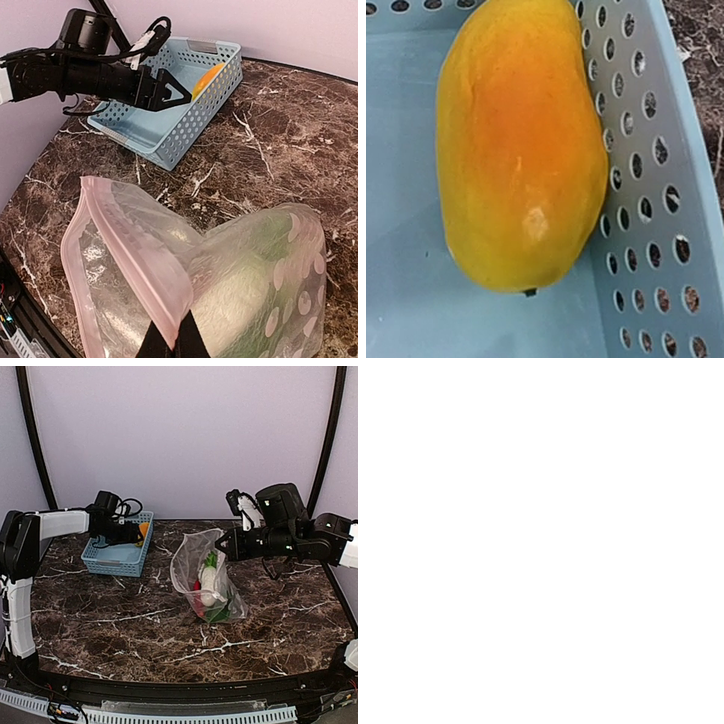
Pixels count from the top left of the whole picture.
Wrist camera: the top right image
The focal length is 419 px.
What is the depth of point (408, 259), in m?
0.156
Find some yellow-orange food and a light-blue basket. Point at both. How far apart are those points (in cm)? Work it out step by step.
Yellow-orange food: at (522, 138), depth ≈ 12.6 cm
Light-blue basket: at (662, 206), depth ≈ 12.6 cm
Difference in the image plane ≈ 4.8 cm
Depth difference = 12.6 - 12.6 = 0.0 cm
Straight-line distance = √(difference in the image plane² + depth difference²) = √(4.8² + 0.0²) = 4.8 cm
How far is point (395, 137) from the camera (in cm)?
16.5
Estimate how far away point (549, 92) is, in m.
0.132
